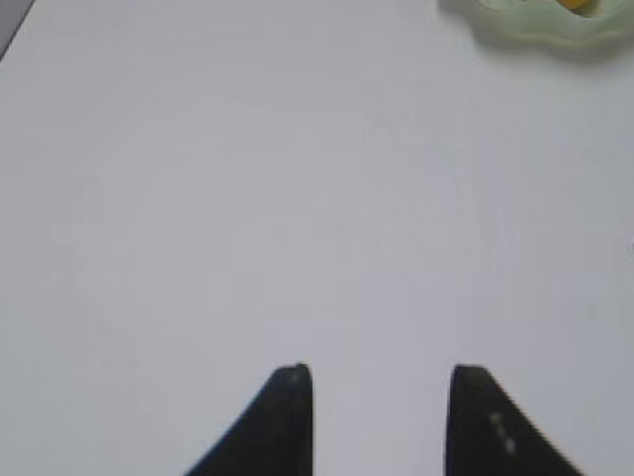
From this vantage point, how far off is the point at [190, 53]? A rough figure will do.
Depth: 59 cm.

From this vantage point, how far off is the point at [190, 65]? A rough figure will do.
Depth: 58 cm.

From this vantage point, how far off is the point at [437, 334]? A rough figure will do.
Depth: 40 cm.

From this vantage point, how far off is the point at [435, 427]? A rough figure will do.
Depth: 37 cm.

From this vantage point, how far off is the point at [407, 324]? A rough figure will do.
Depth: 41 cm.

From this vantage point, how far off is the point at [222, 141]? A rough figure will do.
Depth: 52 cm.

